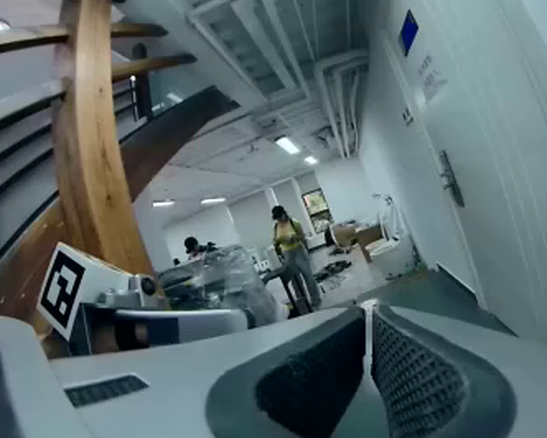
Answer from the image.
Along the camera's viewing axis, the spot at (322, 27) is 178 centimeters out.
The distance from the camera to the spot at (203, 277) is 128 centimeters.
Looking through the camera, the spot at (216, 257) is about 147 centimeters away.
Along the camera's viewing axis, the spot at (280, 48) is 197 centimeters out.
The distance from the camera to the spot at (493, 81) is 51 centimeters.
